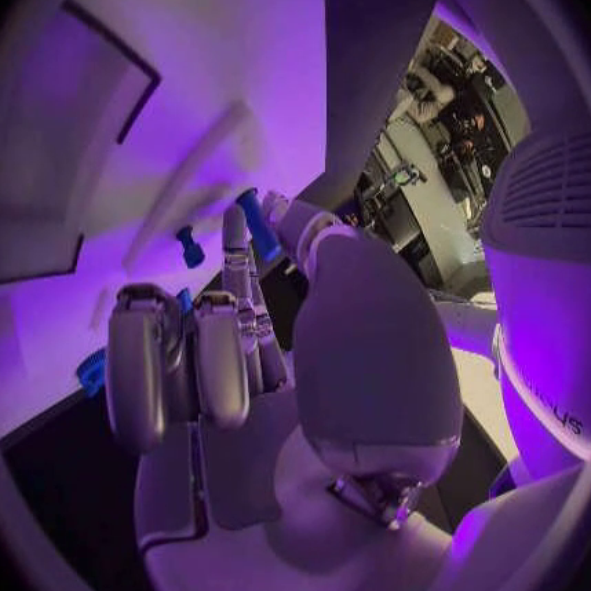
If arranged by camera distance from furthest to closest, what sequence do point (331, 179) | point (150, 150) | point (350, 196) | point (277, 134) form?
point (350, 196)
point (331, 179)
point (277, 134)
point (150, 150)

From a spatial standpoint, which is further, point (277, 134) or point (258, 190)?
point (258, 190)

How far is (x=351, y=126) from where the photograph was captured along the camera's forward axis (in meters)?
0.15

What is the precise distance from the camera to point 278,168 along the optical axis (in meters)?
0.14

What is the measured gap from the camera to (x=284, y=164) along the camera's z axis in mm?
137

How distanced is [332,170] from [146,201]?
0.764 feet

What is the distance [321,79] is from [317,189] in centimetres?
18.2

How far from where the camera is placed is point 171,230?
0.317 ft

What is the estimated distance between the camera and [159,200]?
0.238 ft

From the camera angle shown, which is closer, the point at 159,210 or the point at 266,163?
the point at 159,210

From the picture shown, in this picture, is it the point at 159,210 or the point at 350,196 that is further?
the point at 350,196

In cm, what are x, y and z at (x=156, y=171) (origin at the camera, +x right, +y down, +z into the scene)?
(-6.1, -4.3, 5.9)

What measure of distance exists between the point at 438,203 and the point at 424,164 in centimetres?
46.4

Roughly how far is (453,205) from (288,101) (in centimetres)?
295.5

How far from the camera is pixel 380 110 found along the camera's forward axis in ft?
0.53

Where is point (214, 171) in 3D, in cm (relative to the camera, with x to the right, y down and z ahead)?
(-4.5, -5.4, 8.6)

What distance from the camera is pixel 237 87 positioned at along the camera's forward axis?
56mm

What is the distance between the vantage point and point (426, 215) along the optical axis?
82.25 inches

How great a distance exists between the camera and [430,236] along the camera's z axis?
217.0cm

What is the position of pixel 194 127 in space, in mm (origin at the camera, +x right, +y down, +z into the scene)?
(-43, -56, 58)

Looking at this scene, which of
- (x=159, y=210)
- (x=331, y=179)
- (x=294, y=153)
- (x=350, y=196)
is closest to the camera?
(x=159, y=210)

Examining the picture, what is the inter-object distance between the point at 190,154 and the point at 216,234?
8.6 cm
